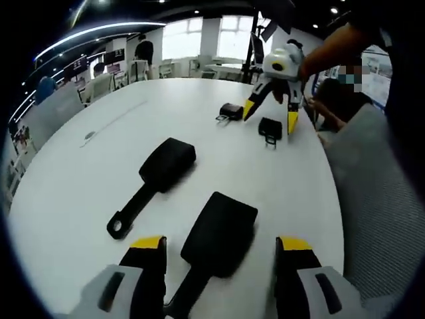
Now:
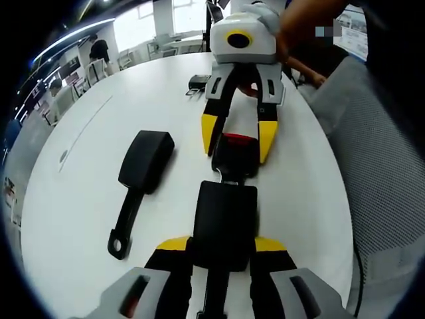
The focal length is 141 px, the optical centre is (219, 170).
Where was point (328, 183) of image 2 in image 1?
[327, 221]
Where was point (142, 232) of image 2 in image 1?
[145, 223]
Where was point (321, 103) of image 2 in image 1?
[336, 147]
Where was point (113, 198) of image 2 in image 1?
[128, 186]
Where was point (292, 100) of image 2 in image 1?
[310, 141]
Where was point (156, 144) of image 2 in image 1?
[180, 152]
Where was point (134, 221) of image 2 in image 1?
[141, 211]
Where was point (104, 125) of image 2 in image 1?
[136, 124]
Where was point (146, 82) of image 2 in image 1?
[182, 97]
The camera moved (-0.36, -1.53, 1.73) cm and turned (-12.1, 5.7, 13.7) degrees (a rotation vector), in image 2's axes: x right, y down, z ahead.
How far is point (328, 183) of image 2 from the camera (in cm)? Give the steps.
In image 1: (327, 221)
Lens distortion: too large to triangulate
Depth by eye: about 14.8 cm
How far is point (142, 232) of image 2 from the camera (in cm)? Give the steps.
In image 1: (145, 223)
Lens distortion: too large to triangulate
Depth by eye: about 12.2 cm
